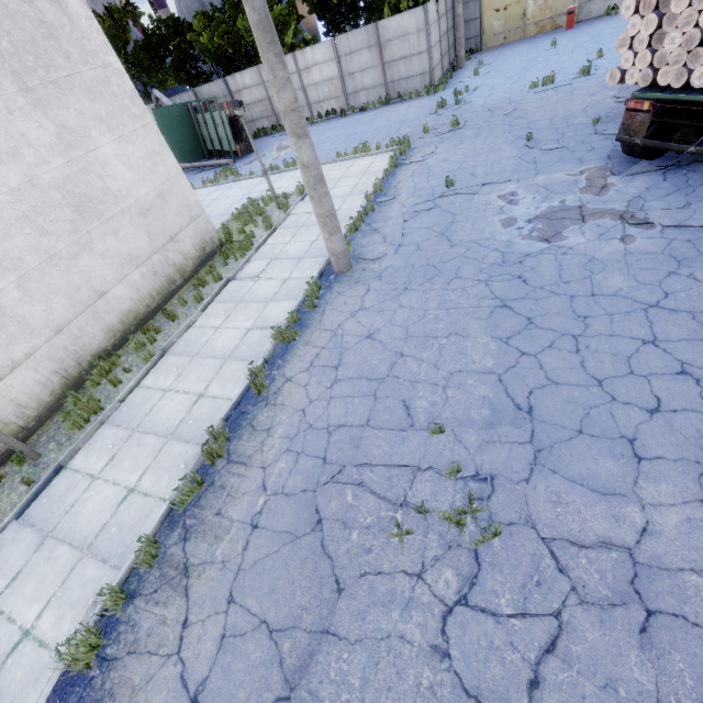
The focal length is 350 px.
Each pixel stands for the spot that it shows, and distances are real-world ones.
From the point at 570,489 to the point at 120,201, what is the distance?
1145cm

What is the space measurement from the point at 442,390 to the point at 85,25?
1163 centimetres

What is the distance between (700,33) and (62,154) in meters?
13.0

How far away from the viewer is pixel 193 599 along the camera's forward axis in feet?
14.6

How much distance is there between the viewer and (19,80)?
23.8 feet

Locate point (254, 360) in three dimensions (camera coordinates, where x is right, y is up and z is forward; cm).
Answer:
(-207, -20, 750)

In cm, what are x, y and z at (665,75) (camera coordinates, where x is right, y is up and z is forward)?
(630, 555, 706)

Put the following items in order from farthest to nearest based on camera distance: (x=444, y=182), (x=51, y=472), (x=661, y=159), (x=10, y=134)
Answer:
(x=444, y=182) → (x=661, y=159) → (x=10, y=134) → (x=51, y=472)

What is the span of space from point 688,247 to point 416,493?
263 inches

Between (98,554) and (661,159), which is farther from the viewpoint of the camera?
(661,159)

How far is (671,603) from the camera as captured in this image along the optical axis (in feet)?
10.7

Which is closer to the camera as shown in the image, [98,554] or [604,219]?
[98,554]

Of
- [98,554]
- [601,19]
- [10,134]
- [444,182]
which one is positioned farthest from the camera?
[601,19]

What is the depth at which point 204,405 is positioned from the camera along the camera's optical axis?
6.93 meters

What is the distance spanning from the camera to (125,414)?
292 inches

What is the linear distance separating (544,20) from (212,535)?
32.3 m

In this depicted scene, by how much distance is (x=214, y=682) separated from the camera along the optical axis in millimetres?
3793

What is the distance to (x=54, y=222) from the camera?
7.93 m

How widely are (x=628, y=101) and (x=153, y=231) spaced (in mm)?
12524

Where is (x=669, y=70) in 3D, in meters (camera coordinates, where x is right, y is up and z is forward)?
(6.30, 5.56, 6.96)

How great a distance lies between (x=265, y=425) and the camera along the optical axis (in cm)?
614

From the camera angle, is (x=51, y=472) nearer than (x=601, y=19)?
Yes

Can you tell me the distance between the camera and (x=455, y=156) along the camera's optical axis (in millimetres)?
12516
